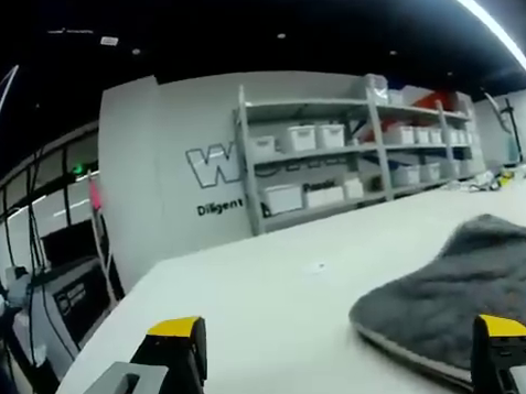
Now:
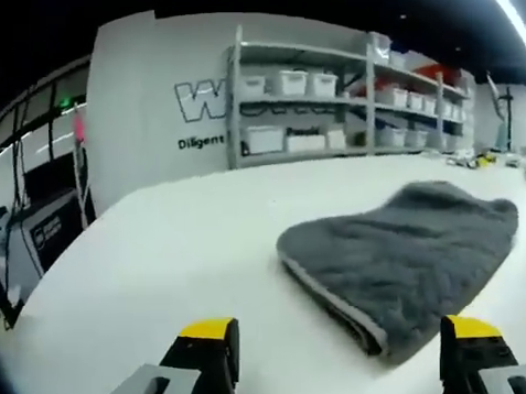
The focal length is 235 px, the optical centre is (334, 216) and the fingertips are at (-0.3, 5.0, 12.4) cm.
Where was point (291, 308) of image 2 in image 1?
[389, 383]
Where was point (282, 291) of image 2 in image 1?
[372, 366]
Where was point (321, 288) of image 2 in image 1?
[421, 358]
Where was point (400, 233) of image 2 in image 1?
[472, 282]
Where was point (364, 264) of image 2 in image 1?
[453, 323]
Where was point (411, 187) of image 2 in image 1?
[463, 230]
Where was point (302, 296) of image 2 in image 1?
[396, 368]
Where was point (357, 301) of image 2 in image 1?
[463, 362]
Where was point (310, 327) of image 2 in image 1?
out of view
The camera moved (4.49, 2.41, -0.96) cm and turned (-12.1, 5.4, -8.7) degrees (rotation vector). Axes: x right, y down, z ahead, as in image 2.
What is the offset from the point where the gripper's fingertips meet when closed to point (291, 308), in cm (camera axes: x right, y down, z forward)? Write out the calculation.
Match in image 1: (389, 383)
Lens distortion: too large to triangulate
Estimated depth ~ 17.8 cm
Right of the camera ~ -3.5 cm
Down from the camera ~ 7.5 cm
From the fingertips = (right, down, depth) - fingertips = (-3.5, 7.5, 17.8) - (-0.3, 5.0, 12.4) = (-3.2, 2.5, 5.4) cm
Would closing now pinch that exact spot? no
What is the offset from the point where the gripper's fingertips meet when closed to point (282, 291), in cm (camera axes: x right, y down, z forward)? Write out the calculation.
Match in image 1: (372, 366)
Lens distortion: too large to triangulate
Estimated depth ~ 20.0 cm
Right of the camera ~ -4.7 cm
Down from the camera ~ 6.7 cm
From the fingertips = (right, down, depth) - fingertips = (-4.7, 6.7, 20.0) - (-0.3, 5.0, 12.4) = (-4.4, 1.7, 7.6) cm
Would closing now pinch that exact spot? no
